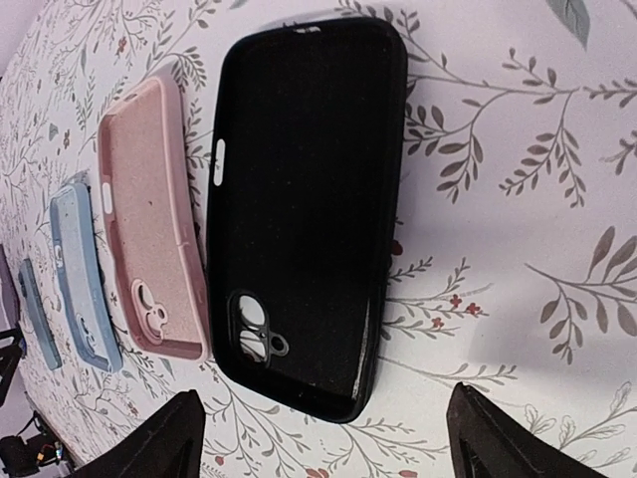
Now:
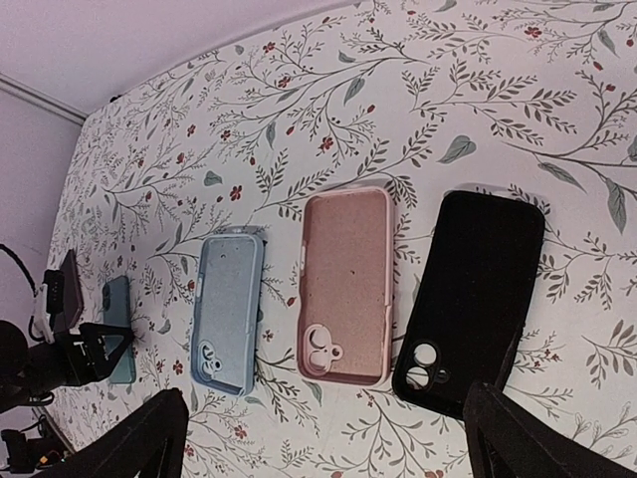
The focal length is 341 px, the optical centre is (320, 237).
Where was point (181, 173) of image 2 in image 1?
[37, 135]
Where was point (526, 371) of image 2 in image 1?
[418, 336]
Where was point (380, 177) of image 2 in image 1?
[167, 62]
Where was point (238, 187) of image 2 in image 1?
[67, 132]
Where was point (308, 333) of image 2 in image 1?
[134, 291]
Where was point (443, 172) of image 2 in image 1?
[236, 21]
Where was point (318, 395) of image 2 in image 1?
[169, 367]
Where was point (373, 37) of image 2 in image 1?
out of view
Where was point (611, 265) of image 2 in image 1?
[574, 111]
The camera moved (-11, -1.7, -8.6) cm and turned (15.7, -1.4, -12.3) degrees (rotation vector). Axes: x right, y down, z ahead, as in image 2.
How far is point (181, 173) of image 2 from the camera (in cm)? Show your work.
Match in image 1: (37, 135)
Lens distortion: too large to triangulate
Depth by eye ≈ 39.5 cm
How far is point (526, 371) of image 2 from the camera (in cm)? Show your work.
Match in image 1: (418, 336)
Lens distortion: too large to triangulate
Depth by eye ≈ 18.5 cm
